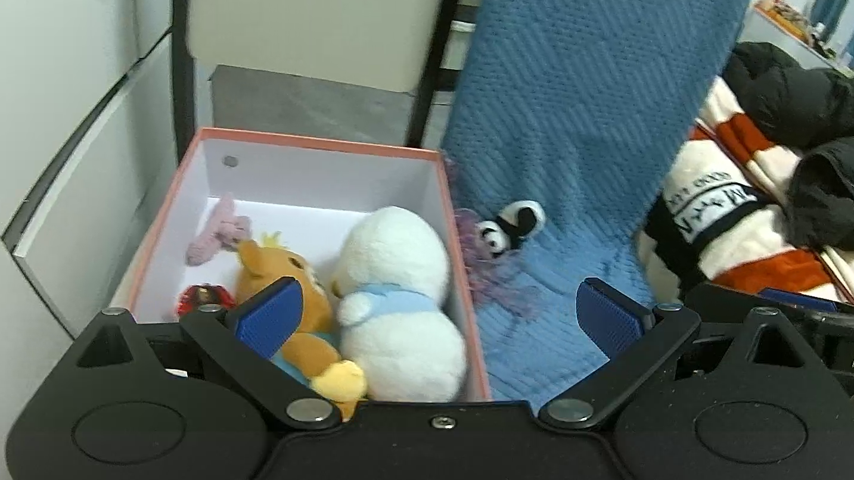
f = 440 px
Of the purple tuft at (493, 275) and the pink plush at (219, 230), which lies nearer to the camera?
the pink plush
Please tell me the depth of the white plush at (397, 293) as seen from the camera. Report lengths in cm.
roughly 38.9 cm
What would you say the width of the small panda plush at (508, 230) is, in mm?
roughly 55 mm
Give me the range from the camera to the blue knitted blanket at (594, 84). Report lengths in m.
roughly 0.548 m
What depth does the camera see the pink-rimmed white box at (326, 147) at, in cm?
roughly 54.4 cm
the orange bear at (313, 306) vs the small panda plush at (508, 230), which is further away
the small panda plush
